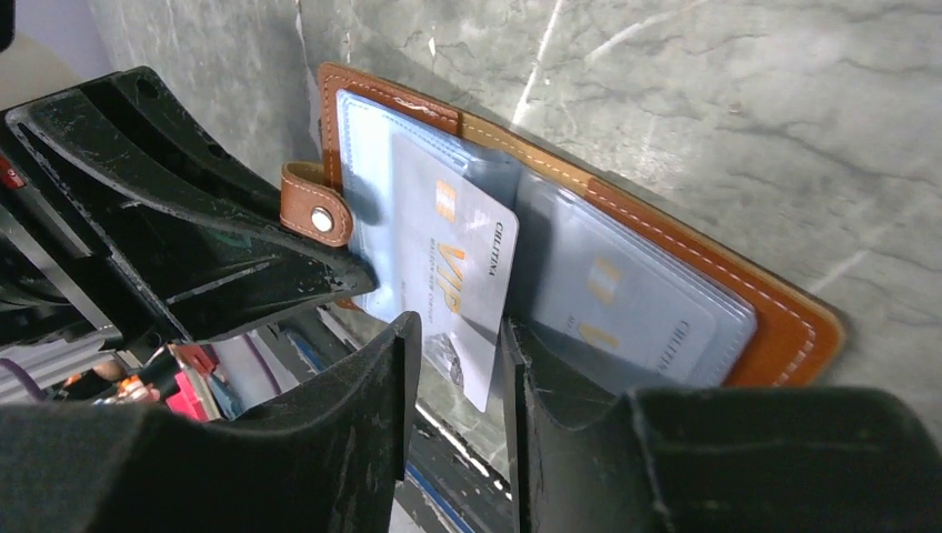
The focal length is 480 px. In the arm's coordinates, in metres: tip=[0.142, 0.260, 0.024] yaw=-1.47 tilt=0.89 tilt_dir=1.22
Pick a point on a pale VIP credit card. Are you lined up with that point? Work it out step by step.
Pale VIP credit card: pixel (456, 228)
Spot straight below the gripper: (472, 318)
Gap right in the image ≈ -0.004 m
Gap up in the image ≈ 0.031 m
Image right, in the arm's axes = (cos(yaw), sin(yaw)) = (cos(-1.47), sin(-1.47)) = (0.101, -0.995)
Image up, in the arm's axes = (-sin(yaw), cos(yaw)) = (0.995, 0.101)
Move = gap right × image right + gap up × image up = -0.004 × (0.101, -0.995) + 0.031 × (0.995, 0.101) = (0.030, 0.007) m
Target = tip + move = (0.142, 0.260) + (0.030, 0.007) = (0.172, 0.267) m
Length of the move = √(0.030² + 0.007²) = 0.031 m
Lined up (within 0.02 m)? 0.031 ≥ 0.02, so no
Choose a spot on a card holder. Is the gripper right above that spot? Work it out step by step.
Card holder: pixel (795, 341)
Spot straight below the gripper: (472, 318)
Gap right in the image ≈ 0.081 m
Gap up in the image ≈ 0.033 m, after correcting for the viewing angle (in raw pixels, the point is below the landing spot)
Image right, in the arm's axes = (cos(yaw), sin(yaw)) = (cos(-1.47), sin(-1.47)) = (0.101, -0.995)
Image up, in the arm's axes = (-sin(yaw), cos(yaw)) = (0.995, 0.101)
Move = gap right × image right + gap up × image up = 0.081 × (0.101, -0.995) + 0.033 × (0.995, 0.101) = (0.041, -0.077) m
Target = tip + move = (0.142, 0.260) + (0.041, -0.077) = (0.183, 0.183) m
Length of the move = √(0.041² + (-0.077)²) = 0.087 m
Lined up (within 0.02 m)? 0.087 ≥ 0.02, so no
